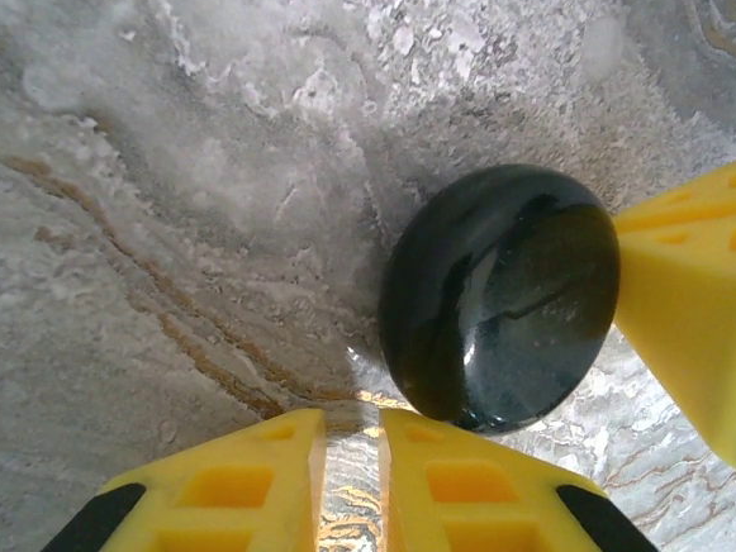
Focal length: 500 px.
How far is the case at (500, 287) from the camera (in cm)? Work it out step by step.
Real span ≈ 4.4 cm
Edge pixels: (454, 424), (542, 168)
Apparent span = sqrt((542 - 454)^2 + (424 - 168)^2) = 271 px
Depth = focal length * real span / apparent span = 500 * 4.4 / 271 = 8.1 cm
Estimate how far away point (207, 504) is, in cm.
6.7
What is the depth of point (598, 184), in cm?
11.0
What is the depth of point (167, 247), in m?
0.072
